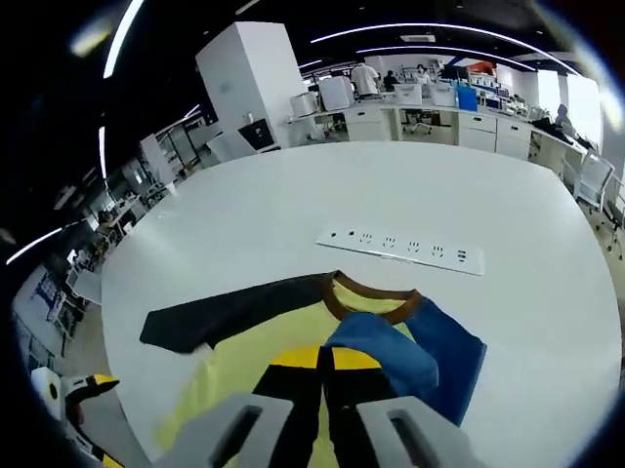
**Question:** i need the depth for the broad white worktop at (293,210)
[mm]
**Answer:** It's 494 mm away.

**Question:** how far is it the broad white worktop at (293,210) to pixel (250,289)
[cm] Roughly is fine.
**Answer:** Roughly 23 cm.

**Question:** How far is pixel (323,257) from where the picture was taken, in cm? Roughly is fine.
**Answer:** It's roughly 35 cm from the lens.

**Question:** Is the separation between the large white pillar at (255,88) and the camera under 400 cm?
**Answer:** yes

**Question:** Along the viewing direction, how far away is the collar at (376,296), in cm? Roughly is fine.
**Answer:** The depth is 27 cm.

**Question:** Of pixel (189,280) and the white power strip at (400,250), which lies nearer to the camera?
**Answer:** The white power strip at (400,250) sits closer.

